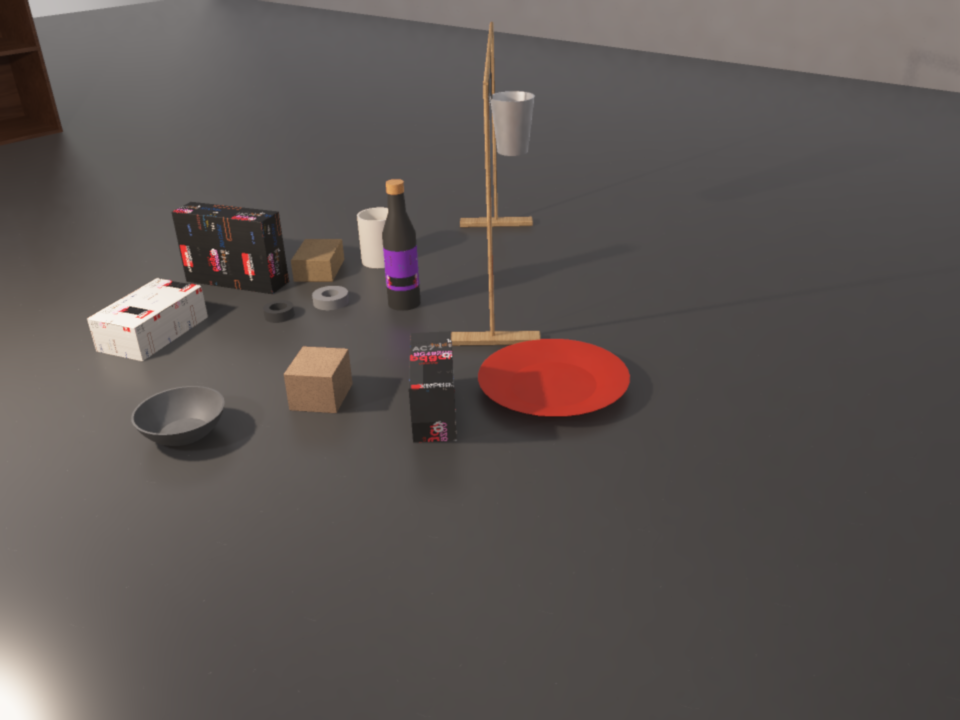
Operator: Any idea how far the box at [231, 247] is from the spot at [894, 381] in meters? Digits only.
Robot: 1.17
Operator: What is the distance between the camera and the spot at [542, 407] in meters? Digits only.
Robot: 1.28
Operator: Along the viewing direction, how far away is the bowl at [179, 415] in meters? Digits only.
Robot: 1.29
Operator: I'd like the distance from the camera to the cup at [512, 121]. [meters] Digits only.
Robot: 1.64
